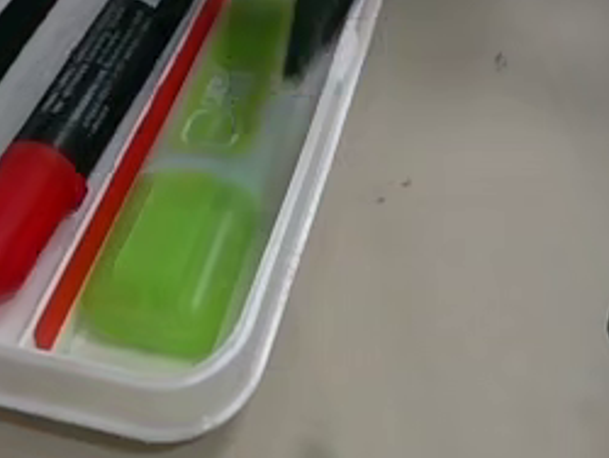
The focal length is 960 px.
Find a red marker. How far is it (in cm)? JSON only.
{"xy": [32, 191], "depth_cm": 19.9}
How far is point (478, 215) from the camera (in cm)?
20.0
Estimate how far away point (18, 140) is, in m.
0.207
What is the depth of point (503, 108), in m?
0.220
